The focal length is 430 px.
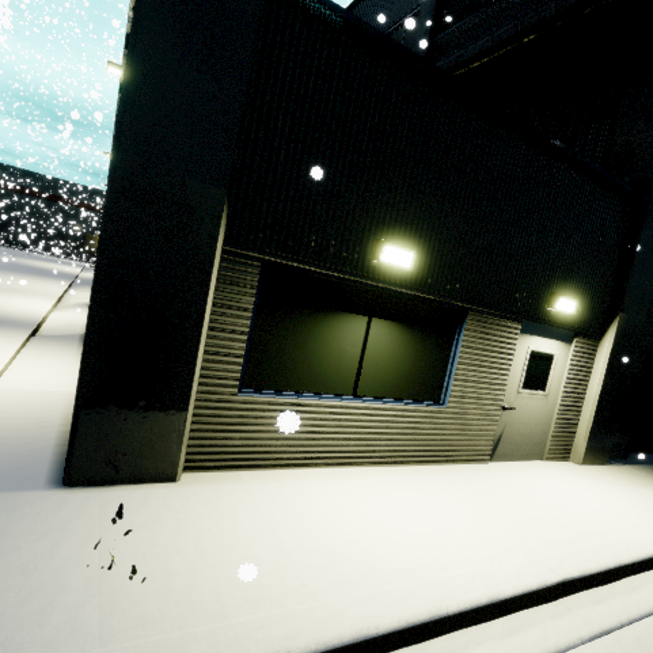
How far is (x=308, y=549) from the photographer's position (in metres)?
3.63

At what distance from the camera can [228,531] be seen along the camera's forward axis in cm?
371

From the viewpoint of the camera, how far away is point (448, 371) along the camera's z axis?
6.19 m

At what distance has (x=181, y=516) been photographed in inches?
151

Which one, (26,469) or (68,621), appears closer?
(68,621)

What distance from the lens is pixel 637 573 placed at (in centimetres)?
443

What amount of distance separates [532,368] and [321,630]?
572cm

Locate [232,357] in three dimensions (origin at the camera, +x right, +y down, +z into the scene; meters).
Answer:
(-0.97, 0.35, 4.70)

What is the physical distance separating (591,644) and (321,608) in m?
2.39

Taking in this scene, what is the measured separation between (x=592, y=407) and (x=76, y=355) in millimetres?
10369

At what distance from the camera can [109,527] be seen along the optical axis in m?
3.52

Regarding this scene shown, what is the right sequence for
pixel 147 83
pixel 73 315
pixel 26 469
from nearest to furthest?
pixel 147 83
pixel 26 469
pixel 73 315

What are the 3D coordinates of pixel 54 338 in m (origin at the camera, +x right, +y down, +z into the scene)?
(-6.33, 0.33, 10.82)

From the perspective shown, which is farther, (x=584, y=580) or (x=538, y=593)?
(x=584, y=580)

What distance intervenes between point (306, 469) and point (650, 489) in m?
6.19

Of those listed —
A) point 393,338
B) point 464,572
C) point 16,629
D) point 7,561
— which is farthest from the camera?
point 393,338

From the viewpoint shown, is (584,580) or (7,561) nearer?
(7,561)

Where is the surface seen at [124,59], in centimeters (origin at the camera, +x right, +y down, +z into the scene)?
(-286, -382, 666)

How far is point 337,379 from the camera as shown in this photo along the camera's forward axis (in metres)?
5.45

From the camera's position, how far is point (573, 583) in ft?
12.7

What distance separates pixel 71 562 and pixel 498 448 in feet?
19.8

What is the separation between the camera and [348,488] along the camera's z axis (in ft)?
16.2

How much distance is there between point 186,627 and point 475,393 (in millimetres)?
4973
